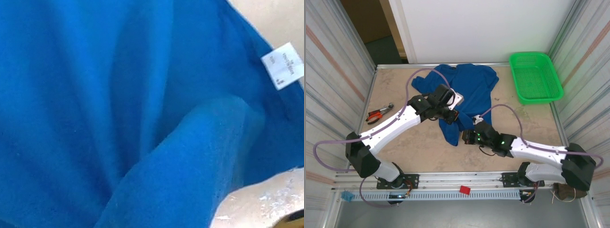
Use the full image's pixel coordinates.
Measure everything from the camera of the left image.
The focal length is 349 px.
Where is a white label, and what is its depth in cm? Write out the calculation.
Location: (285, 66)
Edges: (275, 49), (294, 82)
Apparent span = √((294 − 275)² + (82 − 49)²) = 38 px
Actual span ≈ 3.5 cm
Distance = focal length × actual span / apparent span = 349 × 3.5 / 38 = 32.1 cm
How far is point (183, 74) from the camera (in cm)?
30.2
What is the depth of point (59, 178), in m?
0.259
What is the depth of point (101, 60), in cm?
27.6
